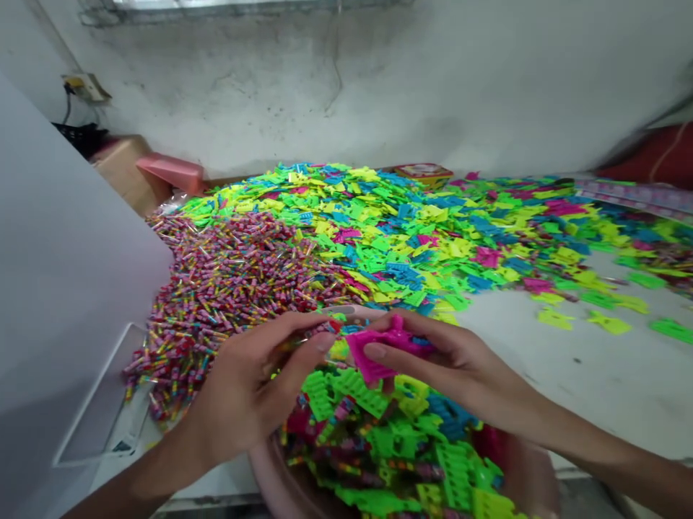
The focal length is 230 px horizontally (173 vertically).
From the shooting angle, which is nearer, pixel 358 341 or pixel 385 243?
pixel 358 341

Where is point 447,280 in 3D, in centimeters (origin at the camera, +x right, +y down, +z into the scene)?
(24.9, 7.1, 67.8)

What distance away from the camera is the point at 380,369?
195 millimetres

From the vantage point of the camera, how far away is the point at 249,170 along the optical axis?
95.0cm

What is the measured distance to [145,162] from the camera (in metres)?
0.674

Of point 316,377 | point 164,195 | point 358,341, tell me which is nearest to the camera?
point 358,341

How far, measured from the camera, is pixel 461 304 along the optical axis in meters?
0.626

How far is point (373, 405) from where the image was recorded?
0.251 meters

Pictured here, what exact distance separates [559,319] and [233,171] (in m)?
1.240

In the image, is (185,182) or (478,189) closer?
(185,182)

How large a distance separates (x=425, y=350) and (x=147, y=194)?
3.164 feet

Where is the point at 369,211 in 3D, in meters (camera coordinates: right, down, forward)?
(0.060, -0.195, 0.727)

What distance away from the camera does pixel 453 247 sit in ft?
2.397

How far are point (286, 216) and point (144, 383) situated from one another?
1.880ft

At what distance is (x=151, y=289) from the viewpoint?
445 mm

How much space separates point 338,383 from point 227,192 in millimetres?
789

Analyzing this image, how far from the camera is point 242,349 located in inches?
5.46

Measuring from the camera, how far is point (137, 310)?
1.272ft

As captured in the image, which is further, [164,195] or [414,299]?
[164,195]

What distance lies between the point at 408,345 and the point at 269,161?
1078 millimetres

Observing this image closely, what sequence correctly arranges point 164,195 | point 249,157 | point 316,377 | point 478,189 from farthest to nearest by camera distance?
1. point 478,189
2. point 249,157
3. point 164,195
4. point 316,377

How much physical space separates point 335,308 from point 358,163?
3.101 feet

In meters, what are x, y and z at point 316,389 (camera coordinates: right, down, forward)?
(-0.036, 0.201, 0.267)
